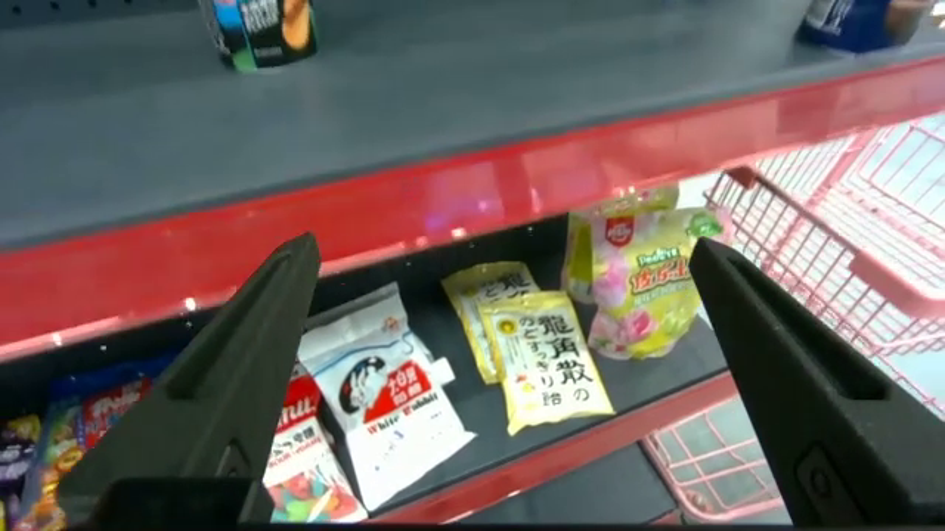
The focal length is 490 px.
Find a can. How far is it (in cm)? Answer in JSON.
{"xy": [263, 34], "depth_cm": 29.2}
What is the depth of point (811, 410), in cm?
8.1
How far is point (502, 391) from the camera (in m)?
0.60
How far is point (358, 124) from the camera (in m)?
0.25
